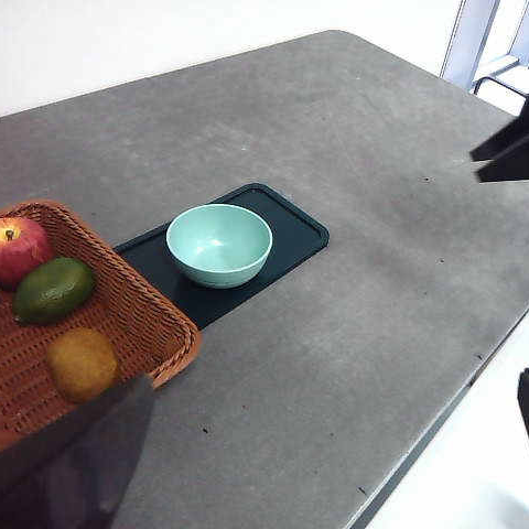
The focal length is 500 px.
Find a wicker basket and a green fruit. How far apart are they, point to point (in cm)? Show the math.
Wicker basket: at (142, 320), depth ≈ 51.4 cm
Green fruit: at (51, 290), depth ≈ 49.6 cm
Offset across the image ≈ 8.9 cm
Depth offset = 51.4 − 49.6 = 1.8 cm
Distance = √(offset across the image² + depth offset²) = √(8.9² + 1.8²) = 9.1 cm
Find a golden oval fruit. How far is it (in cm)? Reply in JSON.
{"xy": [82, 364], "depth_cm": 44.7}
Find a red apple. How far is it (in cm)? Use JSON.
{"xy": [10, 248], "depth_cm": 50.1}
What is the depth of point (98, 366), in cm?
45.3
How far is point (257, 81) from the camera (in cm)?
100.6
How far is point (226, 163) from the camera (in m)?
0.792
